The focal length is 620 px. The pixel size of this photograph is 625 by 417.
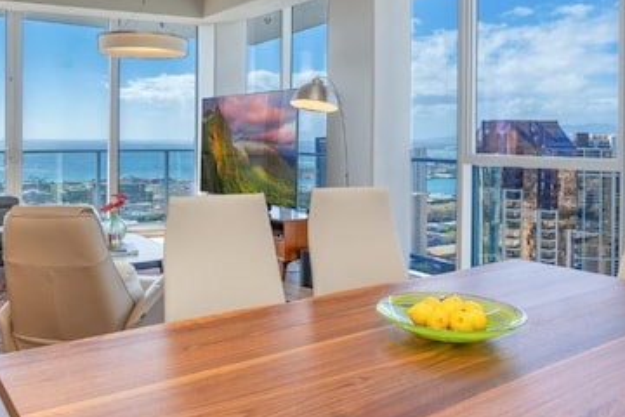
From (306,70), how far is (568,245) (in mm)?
3155

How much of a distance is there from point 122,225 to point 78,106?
2693 mm

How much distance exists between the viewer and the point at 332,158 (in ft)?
17.3

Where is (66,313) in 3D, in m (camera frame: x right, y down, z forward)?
(-1.11, 0.47, 2.76)

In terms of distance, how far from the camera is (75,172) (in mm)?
6864

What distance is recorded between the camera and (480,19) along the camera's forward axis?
464cm

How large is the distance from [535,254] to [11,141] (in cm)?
524

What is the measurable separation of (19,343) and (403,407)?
2239 millimetres

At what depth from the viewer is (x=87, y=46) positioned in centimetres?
679

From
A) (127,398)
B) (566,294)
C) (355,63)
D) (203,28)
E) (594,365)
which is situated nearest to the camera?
(127,398)

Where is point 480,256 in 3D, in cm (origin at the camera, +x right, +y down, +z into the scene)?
(125, 35, 477)

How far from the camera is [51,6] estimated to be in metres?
5.97

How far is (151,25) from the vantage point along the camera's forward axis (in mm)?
7016

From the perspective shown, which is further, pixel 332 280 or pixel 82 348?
pixel 332 280

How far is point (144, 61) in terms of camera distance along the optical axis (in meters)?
7.10

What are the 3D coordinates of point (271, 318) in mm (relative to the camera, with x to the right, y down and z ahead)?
(-122, 321, 1827)

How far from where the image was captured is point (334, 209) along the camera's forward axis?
2.55 m

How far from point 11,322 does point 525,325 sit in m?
2.27

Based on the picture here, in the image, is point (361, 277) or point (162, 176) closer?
point (361, 277)

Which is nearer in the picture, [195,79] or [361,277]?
[361,277]

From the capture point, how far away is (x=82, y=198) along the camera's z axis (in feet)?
22.9

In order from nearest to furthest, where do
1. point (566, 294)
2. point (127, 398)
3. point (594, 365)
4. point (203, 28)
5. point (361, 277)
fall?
1. point (127, 398)
2. point (594, 365)
3. point (566, 294)
4. point (361, 277)
5. point (203, 28)

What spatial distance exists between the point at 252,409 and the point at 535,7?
3.89m
